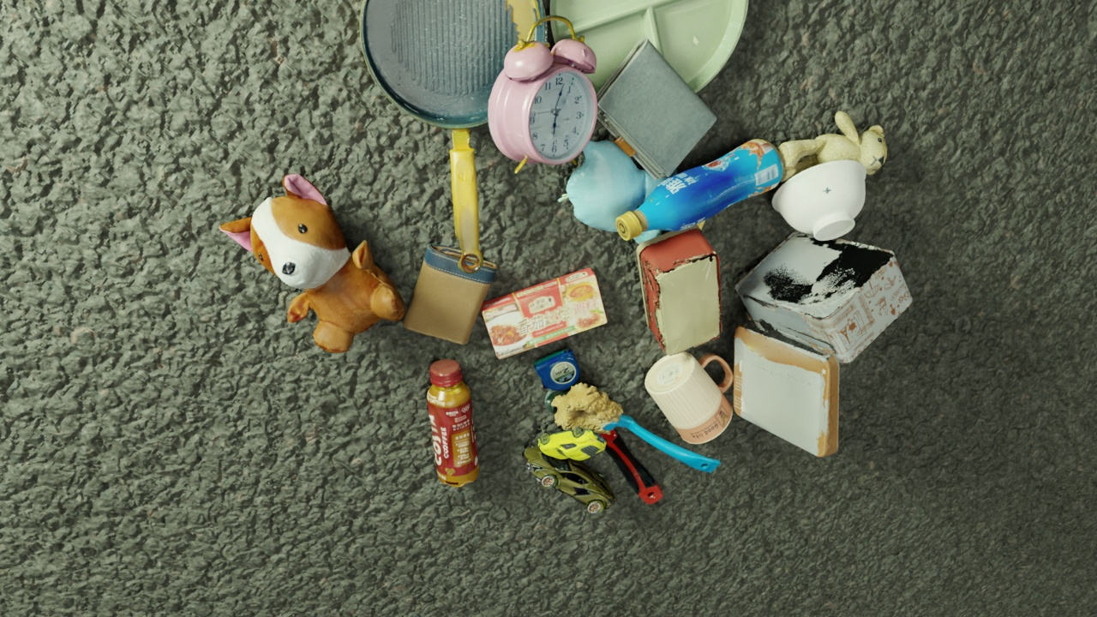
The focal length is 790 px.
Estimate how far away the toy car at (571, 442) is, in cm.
106.2
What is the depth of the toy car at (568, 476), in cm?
111.3
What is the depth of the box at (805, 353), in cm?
99.5
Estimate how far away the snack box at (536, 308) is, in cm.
101.7
